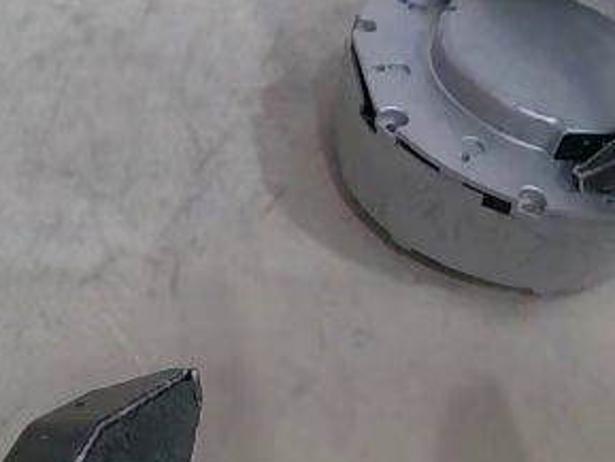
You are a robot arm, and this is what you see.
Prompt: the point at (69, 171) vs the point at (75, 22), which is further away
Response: The point at (75, 22)

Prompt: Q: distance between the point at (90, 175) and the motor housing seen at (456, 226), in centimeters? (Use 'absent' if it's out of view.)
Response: 8.4 cm

